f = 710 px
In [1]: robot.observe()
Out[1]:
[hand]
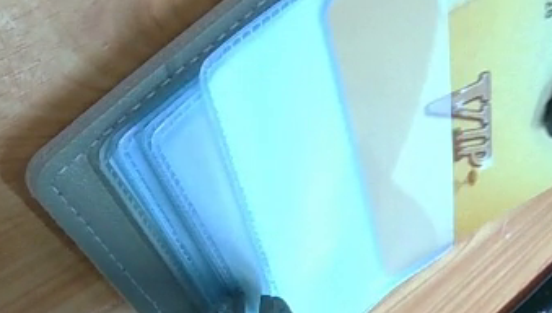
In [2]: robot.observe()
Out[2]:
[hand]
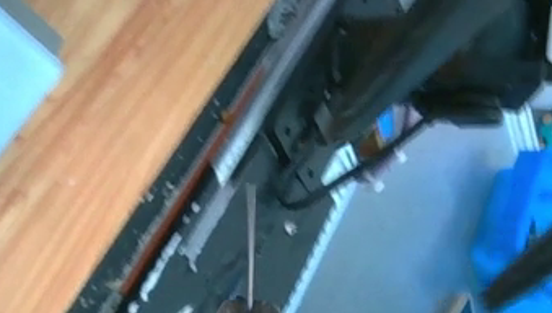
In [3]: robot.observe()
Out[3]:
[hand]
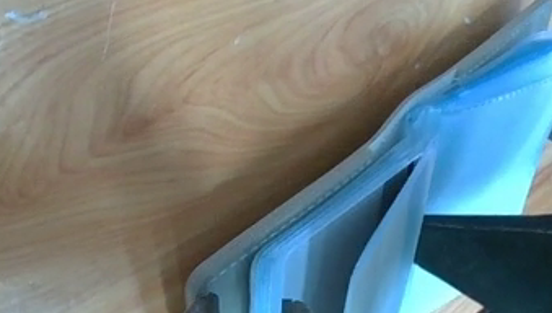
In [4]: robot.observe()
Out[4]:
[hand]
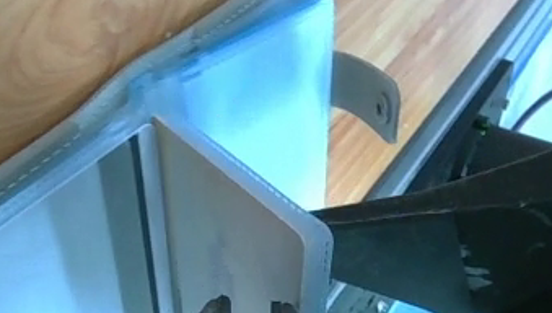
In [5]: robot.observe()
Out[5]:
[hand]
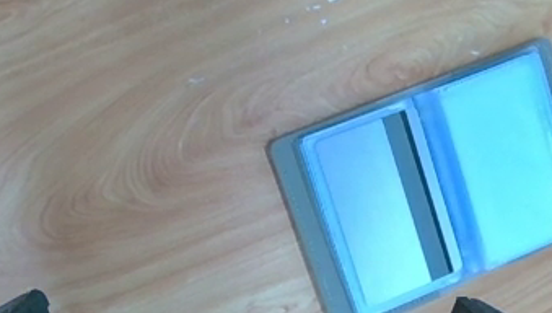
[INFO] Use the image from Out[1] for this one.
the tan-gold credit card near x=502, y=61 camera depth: 5.9 inches
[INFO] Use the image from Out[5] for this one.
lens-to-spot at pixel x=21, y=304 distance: 5.1 inches
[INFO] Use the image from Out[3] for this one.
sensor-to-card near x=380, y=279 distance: 7.9 inches
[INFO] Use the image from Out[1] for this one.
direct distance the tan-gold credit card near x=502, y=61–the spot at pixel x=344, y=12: 1.7 inches
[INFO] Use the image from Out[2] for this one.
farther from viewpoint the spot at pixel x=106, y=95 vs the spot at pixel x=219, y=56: the spot at pixel x=219, y=56
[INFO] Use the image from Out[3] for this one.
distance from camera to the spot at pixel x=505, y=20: 9.3 inches
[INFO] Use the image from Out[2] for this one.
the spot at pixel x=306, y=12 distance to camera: 19.6 inches
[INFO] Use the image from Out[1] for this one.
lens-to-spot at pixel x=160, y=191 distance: 4.7 inches
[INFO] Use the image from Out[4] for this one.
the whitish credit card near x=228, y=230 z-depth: 6.1 inches
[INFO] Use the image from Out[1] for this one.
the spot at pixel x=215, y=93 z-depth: 4.5 inches
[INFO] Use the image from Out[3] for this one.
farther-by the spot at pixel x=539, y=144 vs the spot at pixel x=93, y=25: 4.5 inches
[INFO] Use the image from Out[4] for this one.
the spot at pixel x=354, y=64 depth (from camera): 9.0 inches
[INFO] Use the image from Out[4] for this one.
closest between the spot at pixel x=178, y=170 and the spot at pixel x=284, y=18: the spot at pixel x=178, y=170
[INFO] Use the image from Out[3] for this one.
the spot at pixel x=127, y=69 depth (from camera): 5.2 inches
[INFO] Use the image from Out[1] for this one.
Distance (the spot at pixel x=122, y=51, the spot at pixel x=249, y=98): 0.9 inches
